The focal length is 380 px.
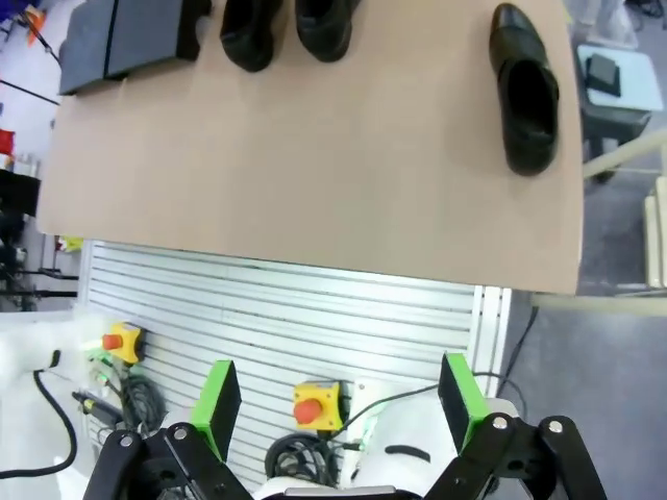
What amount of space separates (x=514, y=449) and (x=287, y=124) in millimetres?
554

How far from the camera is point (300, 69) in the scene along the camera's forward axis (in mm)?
564

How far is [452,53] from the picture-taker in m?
0.49

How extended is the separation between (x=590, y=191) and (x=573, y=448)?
1.47 meters

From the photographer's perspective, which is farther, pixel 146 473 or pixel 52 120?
pixel 52 120

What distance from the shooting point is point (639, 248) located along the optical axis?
3.666 ft

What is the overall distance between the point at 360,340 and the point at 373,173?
293 millimetres

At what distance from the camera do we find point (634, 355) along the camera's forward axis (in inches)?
43.59

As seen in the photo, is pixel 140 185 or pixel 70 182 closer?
pixel 140 185

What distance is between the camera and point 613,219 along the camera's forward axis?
3.815 ft

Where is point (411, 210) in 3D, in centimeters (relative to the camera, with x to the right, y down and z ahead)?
(10.4, -6.2, 49.8)

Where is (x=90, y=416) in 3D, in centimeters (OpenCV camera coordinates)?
(-69.5, 45.3, 85.5)

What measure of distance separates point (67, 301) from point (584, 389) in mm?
2894

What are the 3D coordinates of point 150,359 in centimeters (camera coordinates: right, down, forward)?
(-43.4, 24.3, 80.4)

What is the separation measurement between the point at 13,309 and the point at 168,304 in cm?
271.9

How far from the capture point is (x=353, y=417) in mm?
614

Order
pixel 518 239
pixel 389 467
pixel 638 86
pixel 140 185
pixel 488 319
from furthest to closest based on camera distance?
1. pixel 638 86
2. pixel 140 185
3. pixel 488 319
4. pixel 518 239
5. pixel 389 467

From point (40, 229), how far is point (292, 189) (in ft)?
2.49

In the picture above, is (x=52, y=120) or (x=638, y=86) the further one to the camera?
(x=52, y=120)

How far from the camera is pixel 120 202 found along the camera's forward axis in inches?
26.60

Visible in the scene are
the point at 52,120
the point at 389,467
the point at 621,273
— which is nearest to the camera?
the point at 389,467

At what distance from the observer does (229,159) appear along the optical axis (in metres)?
0.59

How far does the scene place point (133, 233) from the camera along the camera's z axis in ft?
2.15
